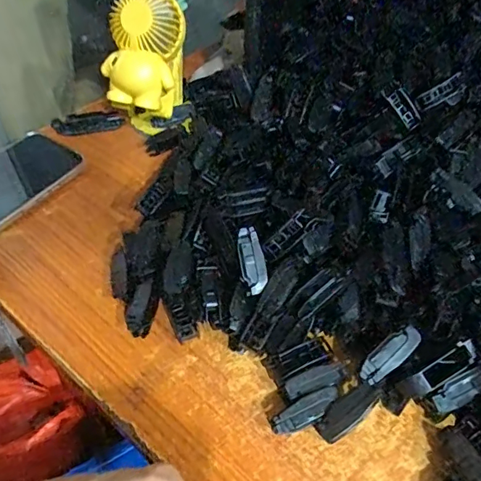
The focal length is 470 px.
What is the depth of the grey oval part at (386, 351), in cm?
31.4
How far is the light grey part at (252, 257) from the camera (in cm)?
33.9
